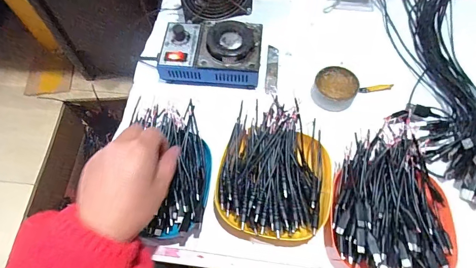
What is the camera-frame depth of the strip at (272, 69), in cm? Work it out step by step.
Edge pixels: (273, 46), (270, 93)
Physical size across the line of sight ≈ 7.5 cm
Size in the image = √((273 − 270)² + (93 − 46)²) = 47 px
Focal length ≈ 330 px
Depth = focal length × physical size ÷ size in the image = 330 × 7.5 ÷ 47 = 52.7 cm
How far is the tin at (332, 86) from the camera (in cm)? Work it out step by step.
Edge pixels: (311, 88), (359, 88)
Physical size across the line of sight ≈ 7.1 cm
Size in the image = 359 − 311 = 48 px
Depth = focal length × physical size ÷ size in the image = 330 × 7.1 ÷ 48 = 48.8 cm
